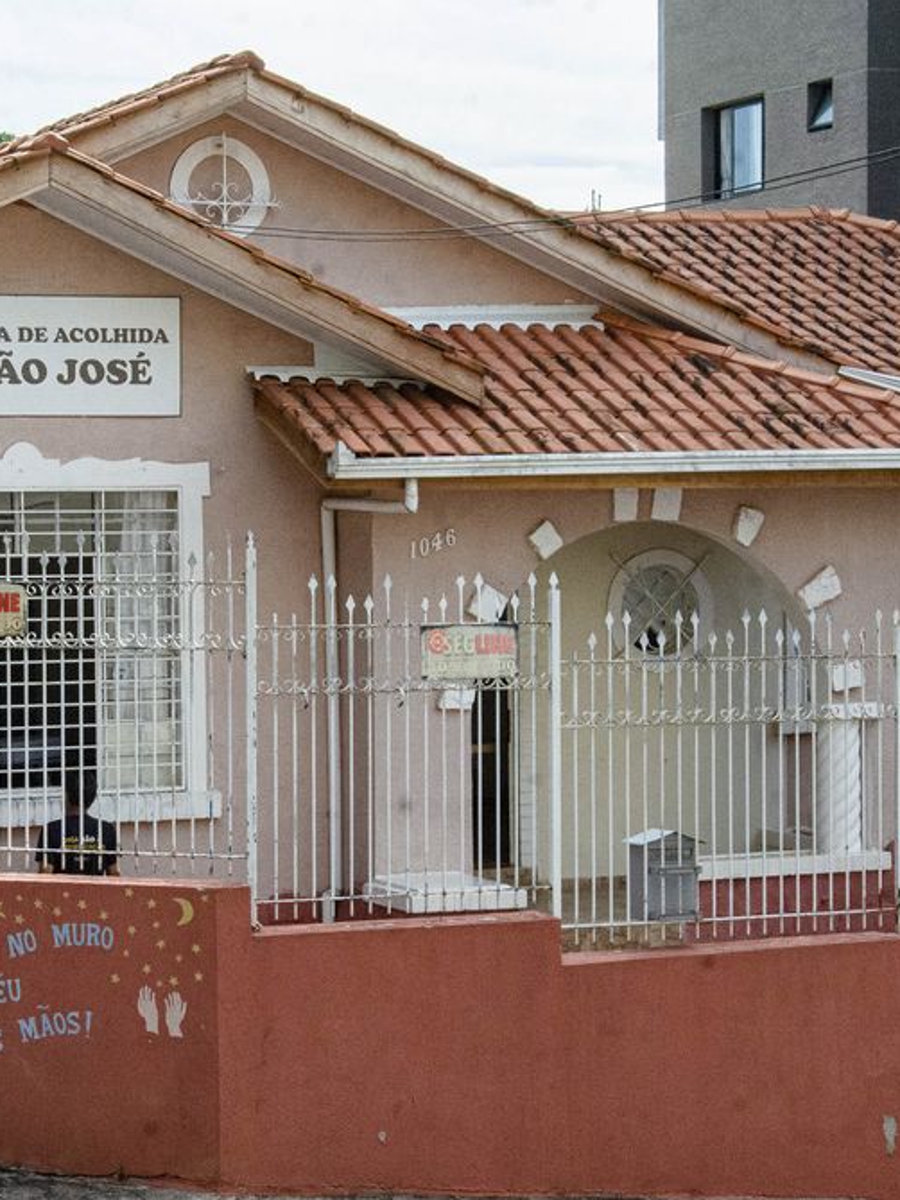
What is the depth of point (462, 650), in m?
9.38
